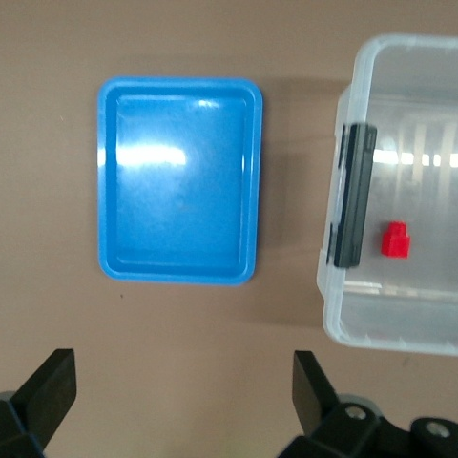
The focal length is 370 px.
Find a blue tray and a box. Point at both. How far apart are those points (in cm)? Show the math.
Blue tray: at (179, 138), depth ≈ 62.0 cm
Box: at (421, 159), depth ≈ 60.6 cm
Difference in the image plane ≈ 40.1 cm
Depth difference = 62.0 − 60.6 = 1.4 cm
Total distance = √(difference in the image plane² + depth difference²) = √(40.1² + 1.4²) = 40.1 cm
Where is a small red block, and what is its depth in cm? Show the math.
Position in the image: (396, 239)
Opposite edges: (395, 221), (395, 258)
Size in pixels = 258 − 221 = 37 px
True size ≈ 5.9 cm
Depth = focal length × true size ÷ size in pixels = 370 × 5.9 ÷ 37 = 59.0 cm
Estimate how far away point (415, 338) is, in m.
0.507
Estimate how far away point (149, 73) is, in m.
0.608
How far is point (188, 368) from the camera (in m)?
0.679
